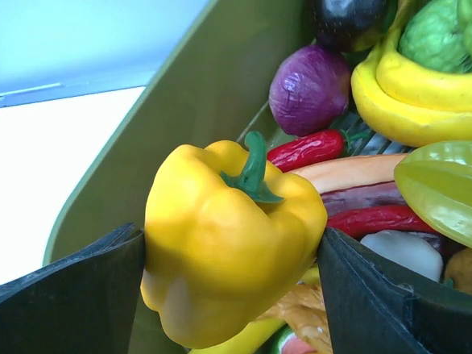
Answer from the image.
The physical width of the glossy yellow plastic pepper comes out to 0.077 m.
The depth of the glossy yellow plastic pepper is 0.112 m.
